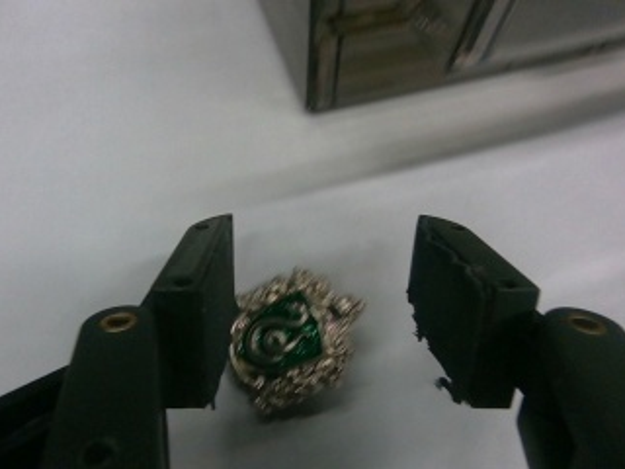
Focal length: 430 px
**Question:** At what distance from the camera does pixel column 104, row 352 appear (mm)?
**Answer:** 59 millimetres

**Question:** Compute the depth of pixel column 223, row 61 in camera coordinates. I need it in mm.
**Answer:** 177 millimetres

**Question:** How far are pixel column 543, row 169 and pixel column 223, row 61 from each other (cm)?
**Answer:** 13.2 centimetres

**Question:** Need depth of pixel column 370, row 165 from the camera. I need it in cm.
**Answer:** 15.5 centimetres

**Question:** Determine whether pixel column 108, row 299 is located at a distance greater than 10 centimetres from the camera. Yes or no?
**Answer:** yes

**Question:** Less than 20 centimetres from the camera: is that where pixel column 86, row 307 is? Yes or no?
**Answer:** yes

